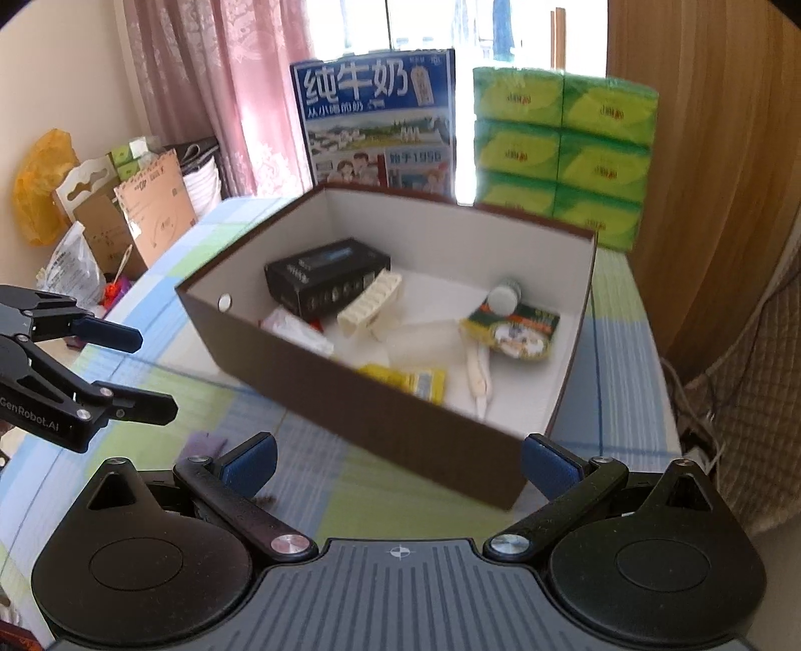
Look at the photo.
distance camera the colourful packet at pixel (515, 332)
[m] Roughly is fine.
0.38 m
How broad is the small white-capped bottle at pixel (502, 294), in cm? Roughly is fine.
3 cm
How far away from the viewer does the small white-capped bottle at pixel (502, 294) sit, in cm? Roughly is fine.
40 cm
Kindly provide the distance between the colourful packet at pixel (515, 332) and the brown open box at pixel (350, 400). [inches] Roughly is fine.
8 in
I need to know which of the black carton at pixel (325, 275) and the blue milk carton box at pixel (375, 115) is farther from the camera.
the blue milk carton box
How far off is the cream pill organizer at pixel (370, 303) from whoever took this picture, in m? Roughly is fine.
0.39 m
